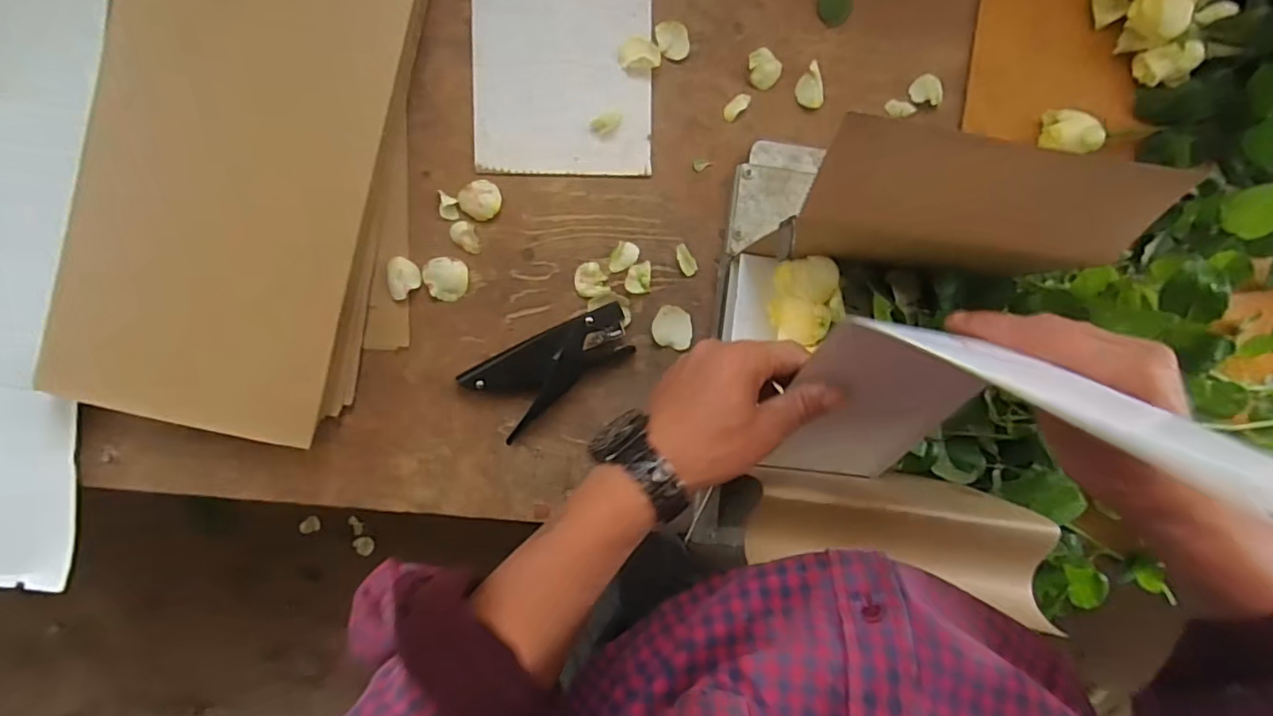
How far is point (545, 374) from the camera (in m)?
0.521
